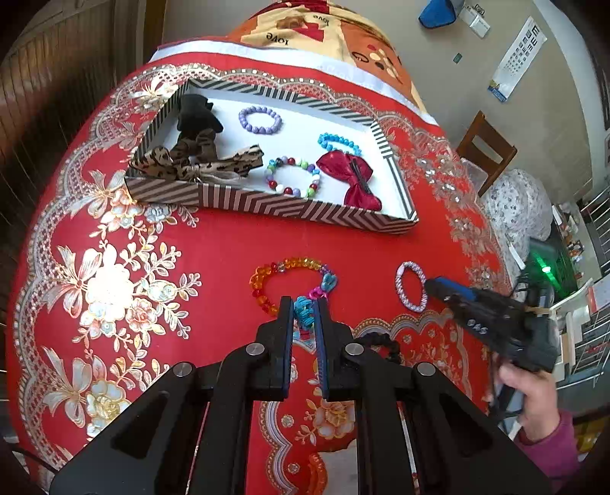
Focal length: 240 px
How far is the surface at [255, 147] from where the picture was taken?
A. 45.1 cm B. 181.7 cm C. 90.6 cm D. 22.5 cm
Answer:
D. 22.5 cm
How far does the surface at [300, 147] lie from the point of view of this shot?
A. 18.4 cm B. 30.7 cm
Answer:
B. 30.7 cm
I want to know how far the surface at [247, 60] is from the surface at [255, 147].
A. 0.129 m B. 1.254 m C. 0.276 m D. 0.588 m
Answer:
C. 0.276 m
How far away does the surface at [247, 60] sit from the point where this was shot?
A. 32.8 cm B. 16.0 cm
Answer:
A. 32.8 cm
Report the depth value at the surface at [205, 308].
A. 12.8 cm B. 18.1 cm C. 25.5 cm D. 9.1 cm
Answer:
B. 18.1 cm
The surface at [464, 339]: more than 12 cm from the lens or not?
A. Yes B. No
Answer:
A. Yes
